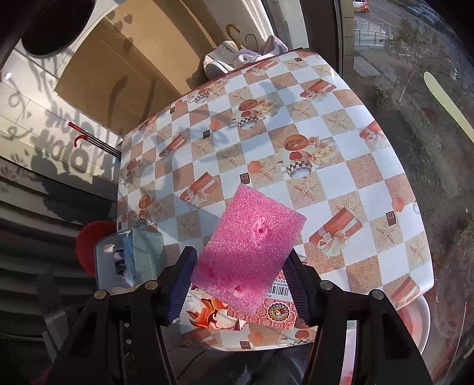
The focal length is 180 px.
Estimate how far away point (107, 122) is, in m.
0.80
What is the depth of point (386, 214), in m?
0.26
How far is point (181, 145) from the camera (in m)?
0.47
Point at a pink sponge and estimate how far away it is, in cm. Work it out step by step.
Pixel: (249, 246)
Edge pixels: (214, 231), (280, 268)
Size in the image = √((280 − 214)² + (268 − 231)²) = 76 px
Physical size ≈ 4.8 cm
Distance = focal length × physical size ÷ size in the image = 180 × 4.8 ÷ 76 = 11.4 cm
